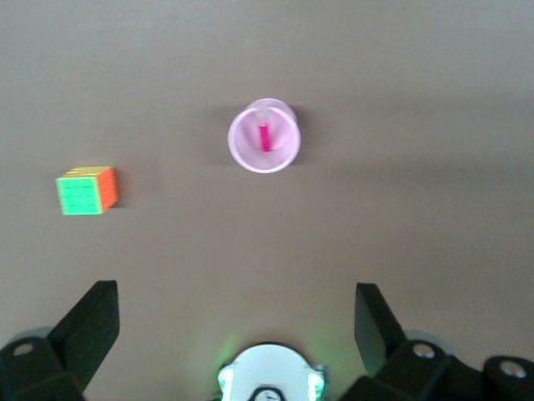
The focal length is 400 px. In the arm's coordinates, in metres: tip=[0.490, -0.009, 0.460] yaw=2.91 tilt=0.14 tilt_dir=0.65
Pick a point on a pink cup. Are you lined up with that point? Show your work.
Pink cup: pixel (251, 155)
Where the gripper would land: (282, 137)
Offset right in the picture: about -0.042 m
Offset up in the picture: about -0.018 m
Picture right, in the arm's axes = (cos(yaw), sin(yaw)) = (cos(2.91), sin(2.91)) = (-0.973, 0.230)
Picture up, in the arm's axes = (-sin(yaw), cos(yaw)) = (-0.230, -0.973)
Move = offset right * picture right + offset up * picture up = -0.042 * (-0.973, 0.230) + (-0.018) * (-0.230, -0.973) = (0.045, 0.008) m
Goal = tip + move = (0.490, -0.009) + (0.045, 0.008) = (0.535, -0.001) m
Length of the move = sqrt(0.045^2 + 0.008^2) = 0.046 m
Lined up (within 0.02 m)? 0.046 >= 0.02, so no
